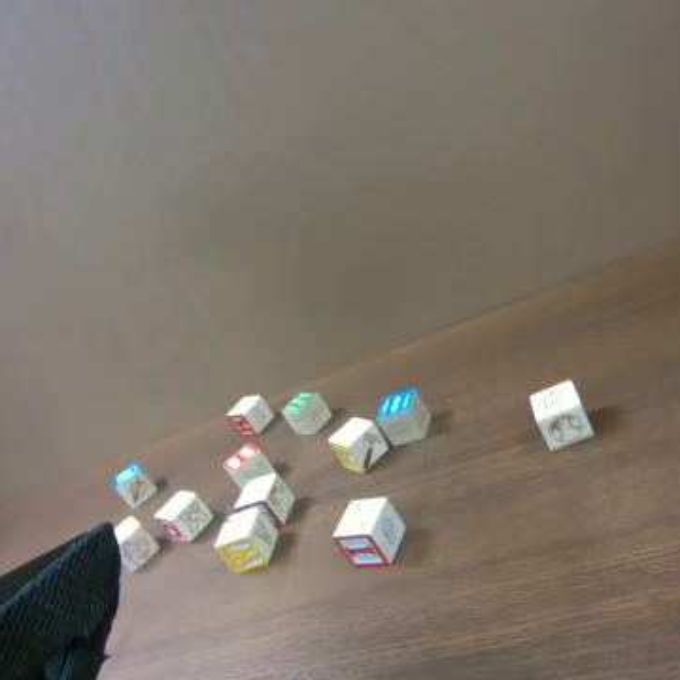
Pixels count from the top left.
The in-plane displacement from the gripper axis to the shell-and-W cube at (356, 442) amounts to 5 centimetres left and 20 centimetres down.
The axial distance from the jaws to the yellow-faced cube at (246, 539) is 25 centimetres.
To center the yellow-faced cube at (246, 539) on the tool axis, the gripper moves 12 centimetres left and 23 centimetres down.
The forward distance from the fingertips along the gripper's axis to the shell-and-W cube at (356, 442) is 32 centimetres.
